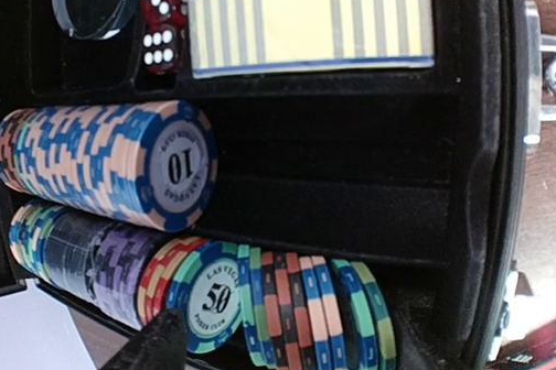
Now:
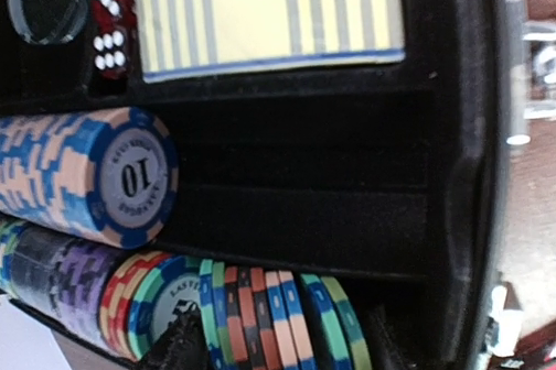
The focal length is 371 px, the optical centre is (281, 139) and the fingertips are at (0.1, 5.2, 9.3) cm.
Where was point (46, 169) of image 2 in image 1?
[96, 154]
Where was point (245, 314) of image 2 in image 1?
[281, 293]
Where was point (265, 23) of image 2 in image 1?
[310, 28]
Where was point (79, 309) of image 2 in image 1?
[116, 290]
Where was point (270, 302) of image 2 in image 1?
[305, 283]
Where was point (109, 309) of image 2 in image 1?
[148, 290]
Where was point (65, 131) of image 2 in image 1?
[115, 120]
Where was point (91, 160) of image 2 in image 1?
[142, 147]
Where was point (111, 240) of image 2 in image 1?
[156, 223]
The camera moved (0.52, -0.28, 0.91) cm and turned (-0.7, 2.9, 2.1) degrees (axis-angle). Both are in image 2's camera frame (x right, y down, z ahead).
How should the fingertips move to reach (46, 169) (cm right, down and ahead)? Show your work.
Same point in image 1: (96, 154)
Lens distortion: too large to triangulate
Depth by eye ~ 8.7 cm
Right of the camera ~ -6.4 cm
Down from the camera ~ 0.8 cm
Offset = (right, down, depth) - fingertips = (-6.4, 0.8, 8.7) - (0.1, 5.2, 9.3) = (-6.5, -4.4, -0.6) cm
Between the fingers? no
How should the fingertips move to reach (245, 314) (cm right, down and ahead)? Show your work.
Same point in image 1: (281, 293)
Lens distortion: too large to triangulate
Depth by eye ~ 7.9 cm
Right of the camera ~ -0.8 cm
Down from the camera ~ 4.0 cm
Offset = (right, down, depth) - fingertips = (-0.8, 4.0, 7.9) - (0.1, 5.2, 9.3) = (-0.9, -1.2, -1.4) cm
Between the fingers? maybe
